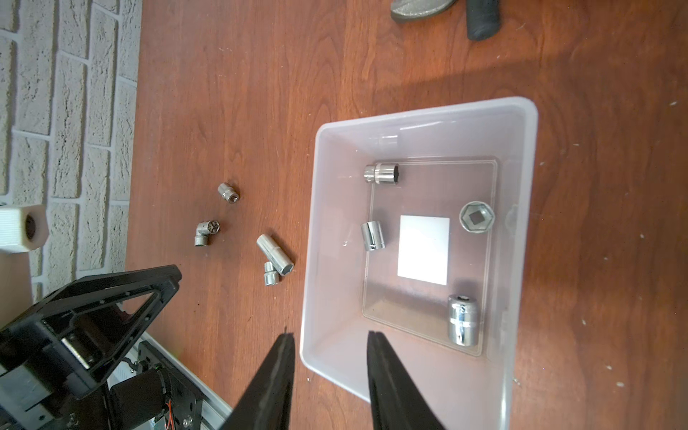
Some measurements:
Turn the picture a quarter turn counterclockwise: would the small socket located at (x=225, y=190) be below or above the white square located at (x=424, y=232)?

below

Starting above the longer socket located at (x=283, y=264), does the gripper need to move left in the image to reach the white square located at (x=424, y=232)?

no

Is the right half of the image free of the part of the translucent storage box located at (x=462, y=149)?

no

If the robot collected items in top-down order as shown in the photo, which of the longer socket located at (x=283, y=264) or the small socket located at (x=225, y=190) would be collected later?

the longer socket

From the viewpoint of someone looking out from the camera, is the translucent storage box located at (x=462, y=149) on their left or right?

right

